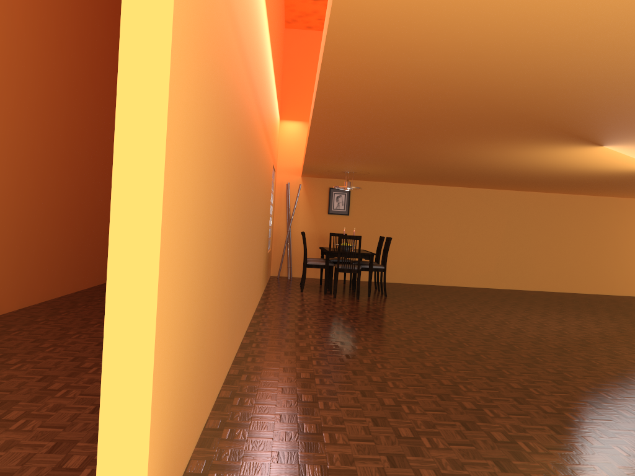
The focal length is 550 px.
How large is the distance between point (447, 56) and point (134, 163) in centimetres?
176

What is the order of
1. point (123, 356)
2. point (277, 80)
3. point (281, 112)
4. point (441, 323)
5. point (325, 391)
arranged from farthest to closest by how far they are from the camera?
1. point (281, 112)
2. point (277, 80)
3. point (441, 323)
4. point (325, 391)
5. point (123, 356)

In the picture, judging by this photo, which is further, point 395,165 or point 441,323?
point 395,165

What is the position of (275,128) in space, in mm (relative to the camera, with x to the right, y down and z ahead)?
(-586, -1511, 7591)

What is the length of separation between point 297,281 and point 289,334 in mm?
4355

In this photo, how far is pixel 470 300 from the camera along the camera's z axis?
7.49 meters

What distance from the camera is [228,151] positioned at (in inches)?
102

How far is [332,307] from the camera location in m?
6.06

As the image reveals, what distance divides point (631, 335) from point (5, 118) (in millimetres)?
5986

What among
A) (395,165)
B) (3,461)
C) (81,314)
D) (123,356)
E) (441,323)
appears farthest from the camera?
(395,165)

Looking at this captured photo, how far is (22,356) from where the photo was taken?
328cm

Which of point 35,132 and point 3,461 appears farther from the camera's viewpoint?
point 35,132

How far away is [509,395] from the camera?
3.09 meters

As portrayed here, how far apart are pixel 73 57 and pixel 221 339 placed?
4.21m

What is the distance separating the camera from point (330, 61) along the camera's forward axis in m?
2.78

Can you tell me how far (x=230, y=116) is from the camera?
2.61m

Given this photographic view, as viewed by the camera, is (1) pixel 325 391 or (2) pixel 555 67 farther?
(1) pixel 325 391

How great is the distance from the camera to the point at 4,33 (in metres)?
4.30

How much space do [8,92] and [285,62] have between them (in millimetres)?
5544

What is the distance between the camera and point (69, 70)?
5.56 meters

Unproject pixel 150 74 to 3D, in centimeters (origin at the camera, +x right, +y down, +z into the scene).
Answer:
(-41, -40, 135)

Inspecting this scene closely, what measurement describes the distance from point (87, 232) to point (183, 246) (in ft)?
16.9

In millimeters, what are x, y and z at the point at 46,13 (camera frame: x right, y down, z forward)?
(-2455, -2034, 4976)
